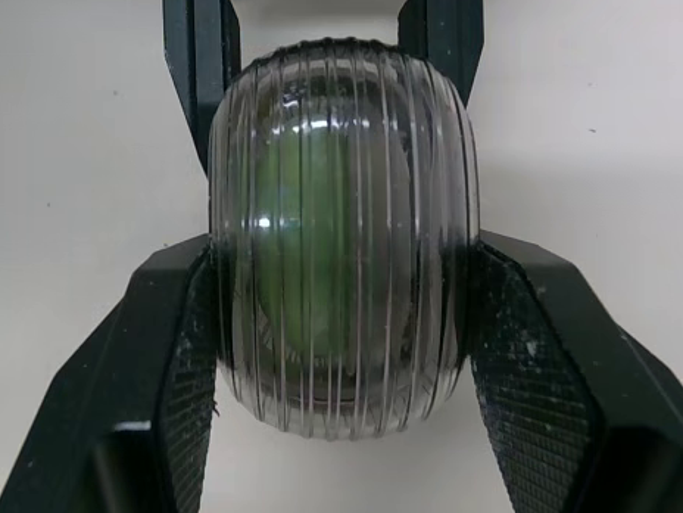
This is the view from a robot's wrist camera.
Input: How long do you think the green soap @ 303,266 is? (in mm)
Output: 34 mm
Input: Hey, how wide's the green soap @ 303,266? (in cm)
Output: 1.3 cm
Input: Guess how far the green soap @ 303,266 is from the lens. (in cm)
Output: 8.2 cm
